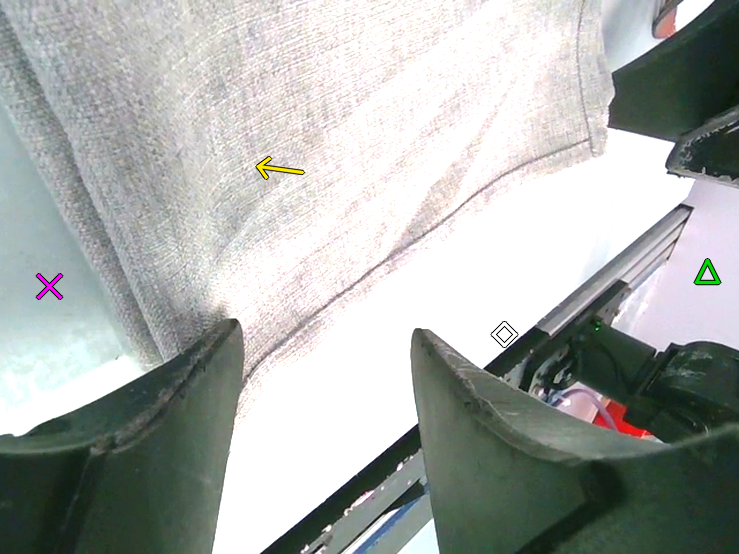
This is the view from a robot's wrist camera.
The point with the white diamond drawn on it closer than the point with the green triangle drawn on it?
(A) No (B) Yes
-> (B) Yes
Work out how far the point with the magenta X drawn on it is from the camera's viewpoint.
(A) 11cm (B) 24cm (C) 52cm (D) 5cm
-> (A) 11cm
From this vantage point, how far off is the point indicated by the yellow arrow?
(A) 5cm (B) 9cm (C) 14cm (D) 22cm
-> (C) 14cm
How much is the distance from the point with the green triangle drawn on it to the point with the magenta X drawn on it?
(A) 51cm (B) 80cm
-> (B) 80cm
